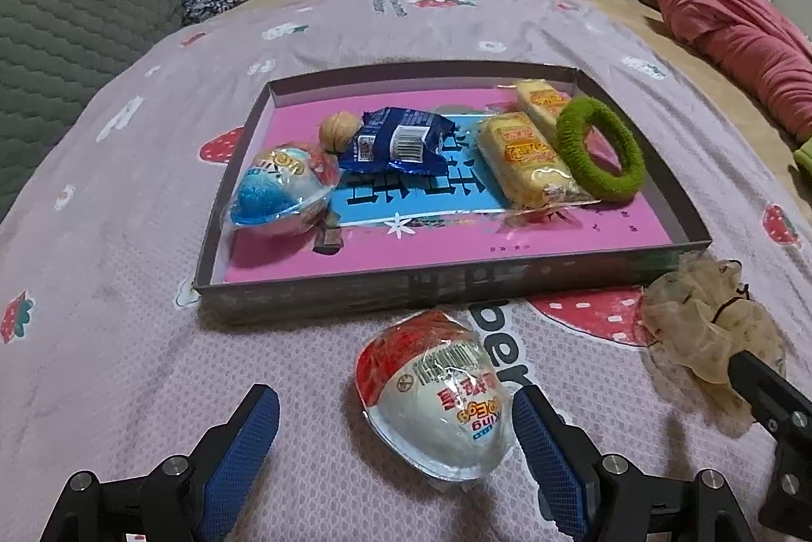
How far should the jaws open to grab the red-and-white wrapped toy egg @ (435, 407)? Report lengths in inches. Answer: 1.9 inches
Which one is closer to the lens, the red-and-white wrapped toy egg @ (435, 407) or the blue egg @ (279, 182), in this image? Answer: the red-and-white wrapped toy egg
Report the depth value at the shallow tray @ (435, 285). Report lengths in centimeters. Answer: 17.7 centimeters
